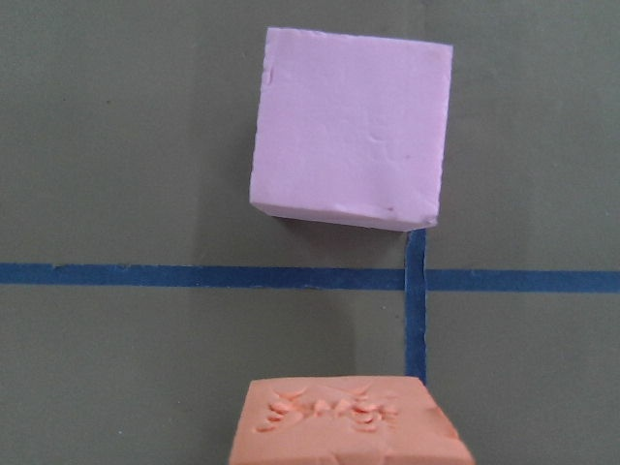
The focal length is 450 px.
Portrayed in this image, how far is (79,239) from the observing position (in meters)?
0.21

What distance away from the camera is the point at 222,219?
210 millimetres

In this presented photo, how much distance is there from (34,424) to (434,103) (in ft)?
0.73

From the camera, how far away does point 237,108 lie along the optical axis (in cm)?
21.2

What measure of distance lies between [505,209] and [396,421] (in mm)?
125

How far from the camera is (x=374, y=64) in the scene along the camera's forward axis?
151 mm

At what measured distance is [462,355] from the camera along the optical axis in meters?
0.21

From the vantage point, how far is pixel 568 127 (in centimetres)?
20.8

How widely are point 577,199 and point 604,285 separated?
0.04 m

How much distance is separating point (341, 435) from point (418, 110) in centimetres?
10.3

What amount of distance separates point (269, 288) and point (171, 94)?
0.336 feet

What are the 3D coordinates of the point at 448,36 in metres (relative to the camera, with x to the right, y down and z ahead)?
(0.065, -0.093, 0.211)

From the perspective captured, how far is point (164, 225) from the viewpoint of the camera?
0.21 m

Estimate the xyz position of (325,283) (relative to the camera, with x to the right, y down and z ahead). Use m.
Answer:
(0.007, 0.023, 0.208)

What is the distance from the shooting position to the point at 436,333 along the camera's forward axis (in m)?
0.21

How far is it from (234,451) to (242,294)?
10.2cm

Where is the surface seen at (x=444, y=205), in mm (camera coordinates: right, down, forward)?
(62, -13, 208)

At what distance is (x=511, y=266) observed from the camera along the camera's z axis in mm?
207
